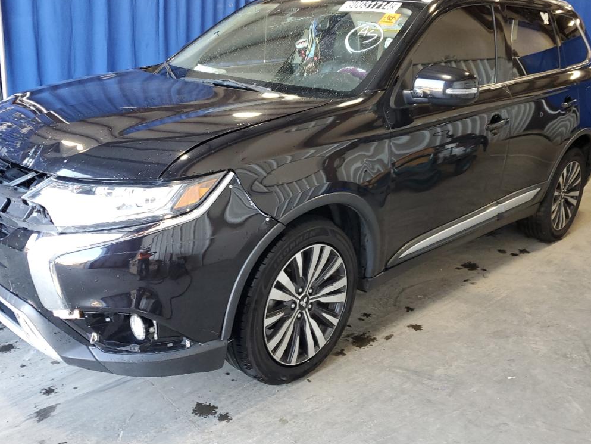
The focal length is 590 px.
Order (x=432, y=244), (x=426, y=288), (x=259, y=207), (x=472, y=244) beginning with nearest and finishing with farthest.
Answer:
(x=259, y=207)
(x=432, y=244)
(x=426, y=288)
(x=472, y=244)

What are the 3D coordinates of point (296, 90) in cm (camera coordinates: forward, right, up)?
(253, 0, 57)

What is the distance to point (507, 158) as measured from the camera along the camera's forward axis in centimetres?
326

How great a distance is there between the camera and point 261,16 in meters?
3.20

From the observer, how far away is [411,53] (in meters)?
2.59

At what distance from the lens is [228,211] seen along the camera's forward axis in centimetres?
195

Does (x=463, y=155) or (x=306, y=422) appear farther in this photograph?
(x=463, y=155)

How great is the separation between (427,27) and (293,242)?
1.24m

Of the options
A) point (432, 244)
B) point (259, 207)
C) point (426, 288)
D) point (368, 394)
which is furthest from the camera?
point (426, 288)

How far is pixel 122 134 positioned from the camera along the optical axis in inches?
79.4

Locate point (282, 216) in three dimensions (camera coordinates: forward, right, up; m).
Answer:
(2.09, -0.05, 0.02)

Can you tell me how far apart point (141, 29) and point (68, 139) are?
414cm

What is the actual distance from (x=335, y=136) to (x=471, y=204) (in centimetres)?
116

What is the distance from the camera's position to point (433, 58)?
8.96ft

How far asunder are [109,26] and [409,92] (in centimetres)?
394

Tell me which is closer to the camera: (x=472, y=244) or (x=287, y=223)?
(x=287, y=223)

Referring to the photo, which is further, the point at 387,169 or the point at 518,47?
the point at 518,47

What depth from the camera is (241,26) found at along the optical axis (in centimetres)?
323

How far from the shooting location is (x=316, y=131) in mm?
2228

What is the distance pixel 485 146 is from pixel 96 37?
3.93 meters

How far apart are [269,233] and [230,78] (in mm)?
1039

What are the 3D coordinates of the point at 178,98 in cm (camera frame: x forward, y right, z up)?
(242, -49, 52)

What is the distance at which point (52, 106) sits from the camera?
7.60 ft
